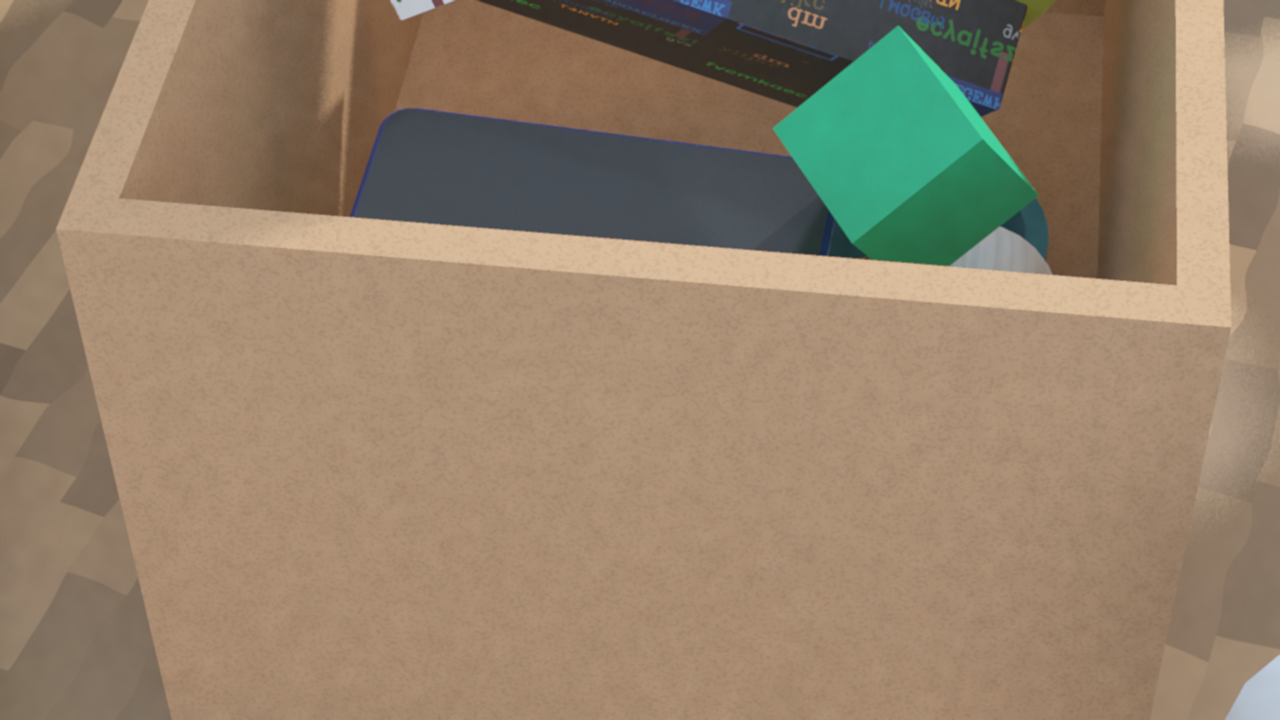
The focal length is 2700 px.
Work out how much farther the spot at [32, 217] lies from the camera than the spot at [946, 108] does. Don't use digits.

eleven inches

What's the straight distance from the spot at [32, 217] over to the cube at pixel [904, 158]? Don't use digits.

sixteen inches

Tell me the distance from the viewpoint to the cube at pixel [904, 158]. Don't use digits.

thirty inches

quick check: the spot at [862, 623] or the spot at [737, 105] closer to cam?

the spot at [862, 623]

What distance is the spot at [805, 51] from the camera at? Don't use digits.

thirty-five inches

